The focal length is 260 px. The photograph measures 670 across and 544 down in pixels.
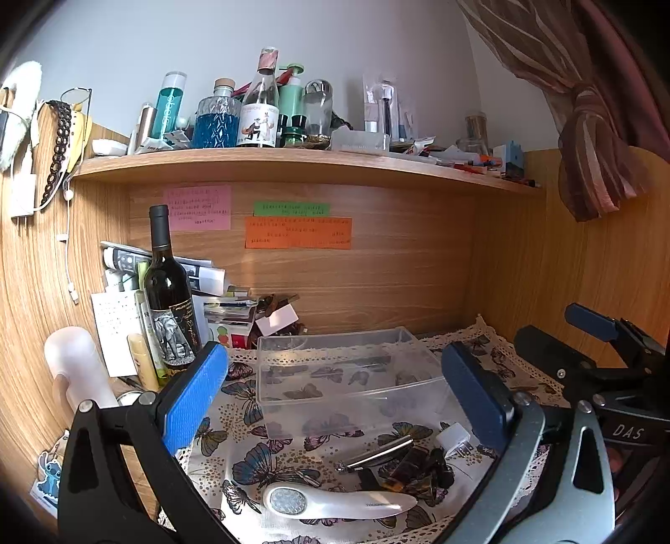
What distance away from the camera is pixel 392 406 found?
0.957 feet

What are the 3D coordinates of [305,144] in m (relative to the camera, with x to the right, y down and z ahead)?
(-0.035, -0.147, 0.272)

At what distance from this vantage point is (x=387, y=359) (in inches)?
18.37

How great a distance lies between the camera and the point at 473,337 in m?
0.515

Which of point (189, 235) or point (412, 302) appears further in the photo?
point (412, 302)

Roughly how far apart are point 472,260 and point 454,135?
31.2 centimetres

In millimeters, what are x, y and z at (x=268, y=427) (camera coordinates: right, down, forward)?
(-79, 186, 256)

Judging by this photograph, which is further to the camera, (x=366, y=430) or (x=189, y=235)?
(x=189, y=235)

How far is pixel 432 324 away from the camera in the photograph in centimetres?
60.0

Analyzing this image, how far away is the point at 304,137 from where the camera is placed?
29.6cm

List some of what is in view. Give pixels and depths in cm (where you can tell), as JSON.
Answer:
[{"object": "wine bottle", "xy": [168, 293], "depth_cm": 27.7}, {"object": "cluttered shelf", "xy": [293, 161], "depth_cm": 25.5}, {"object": "clear plastic bin", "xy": [352, 377]}, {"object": "butterfly-print cloth", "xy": [235, 456], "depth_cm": 22.5}]

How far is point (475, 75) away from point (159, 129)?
770 mm

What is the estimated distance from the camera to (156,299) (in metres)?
0.269

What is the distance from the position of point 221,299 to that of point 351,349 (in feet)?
0.829

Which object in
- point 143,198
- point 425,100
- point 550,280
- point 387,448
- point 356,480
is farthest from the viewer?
point 425,100

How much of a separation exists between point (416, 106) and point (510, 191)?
308 millimetres

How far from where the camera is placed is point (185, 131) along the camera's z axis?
0.336 m

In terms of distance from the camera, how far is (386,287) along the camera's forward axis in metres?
0.551
